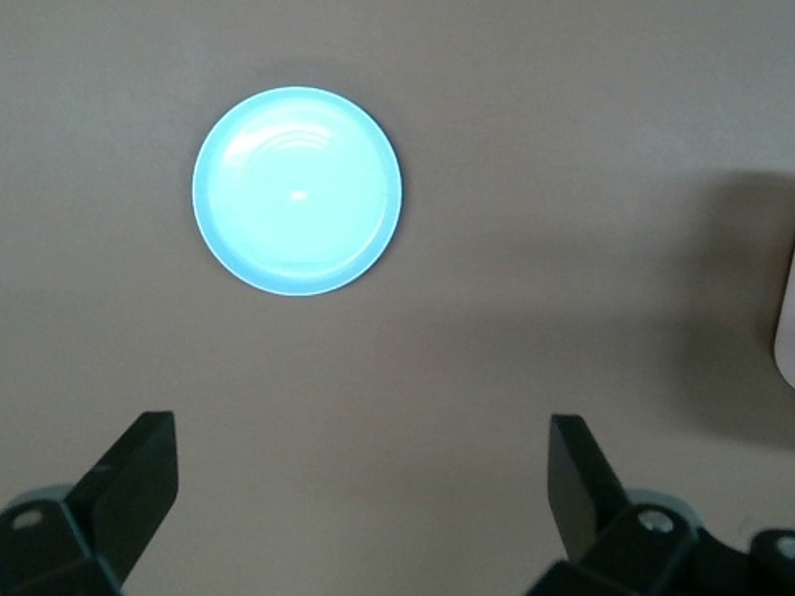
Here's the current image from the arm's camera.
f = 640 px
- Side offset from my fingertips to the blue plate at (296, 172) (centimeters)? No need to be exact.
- left: 9cm
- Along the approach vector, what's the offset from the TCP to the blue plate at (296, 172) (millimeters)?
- ~416mm
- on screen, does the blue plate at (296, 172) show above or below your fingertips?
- above
